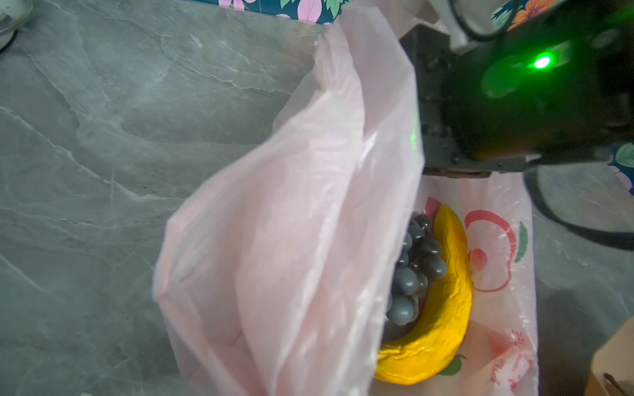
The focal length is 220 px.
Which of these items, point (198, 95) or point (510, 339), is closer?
point (510, 339)

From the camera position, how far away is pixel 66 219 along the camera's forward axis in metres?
0.165

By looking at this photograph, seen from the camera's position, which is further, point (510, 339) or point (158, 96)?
point (158, 96)

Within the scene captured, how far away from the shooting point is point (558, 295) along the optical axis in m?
0.262

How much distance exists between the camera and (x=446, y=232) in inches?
7.70

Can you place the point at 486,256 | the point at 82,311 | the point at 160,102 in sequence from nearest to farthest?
the point at 82,311
the point at 486,256
the point at 160,102

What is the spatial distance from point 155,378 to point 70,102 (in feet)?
0.761

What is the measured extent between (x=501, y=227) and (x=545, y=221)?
0.729ft

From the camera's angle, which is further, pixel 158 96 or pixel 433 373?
pixel 158 96

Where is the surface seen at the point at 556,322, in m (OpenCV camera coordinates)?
(0.278, 0.127, 0.245)

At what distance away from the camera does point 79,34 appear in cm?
23.4

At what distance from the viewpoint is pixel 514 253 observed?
0.570ft

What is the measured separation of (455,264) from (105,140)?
32.0 cm

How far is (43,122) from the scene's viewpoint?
0.618 feet

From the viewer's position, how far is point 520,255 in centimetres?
17.3

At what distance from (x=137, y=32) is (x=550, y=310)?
21.97 inches

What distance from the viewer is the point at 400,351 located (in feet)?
0.515

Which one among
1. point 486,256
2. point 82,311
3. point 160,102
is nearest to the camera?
point 82,311

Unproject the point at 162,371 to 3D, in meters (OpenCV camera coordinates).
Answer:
(-0.093, 0.105, 0.145)

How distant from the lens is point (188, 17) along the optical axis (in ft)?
0.947

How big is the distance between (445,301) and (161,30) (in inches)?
15.76

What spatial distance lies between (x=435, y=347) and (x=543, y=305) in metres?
0.197

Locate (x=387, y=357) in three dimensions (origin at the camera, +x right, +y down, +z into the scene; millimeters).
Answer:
(58, 103, 155)
